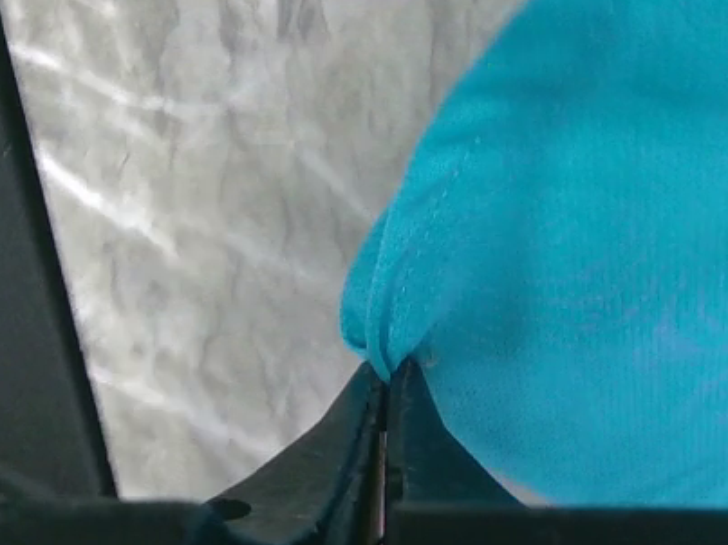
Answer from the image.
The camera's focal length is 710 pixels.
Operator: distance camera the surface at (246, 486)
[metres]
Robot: Looks like 0.085 m.
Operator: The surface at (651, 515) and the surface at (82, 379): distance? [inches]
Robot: Roughly 6.4 in in a straight line.
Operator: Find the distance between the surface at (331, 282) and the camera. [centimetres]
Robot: Roughly 14.6 cm.
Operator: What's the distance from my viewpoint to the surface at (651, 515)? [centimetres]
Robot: Depth: 3.2 cm.
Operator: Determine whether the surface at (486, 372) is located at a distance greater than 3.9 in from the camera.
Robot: yes
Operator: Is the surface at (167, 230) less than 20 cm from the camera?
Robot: yes
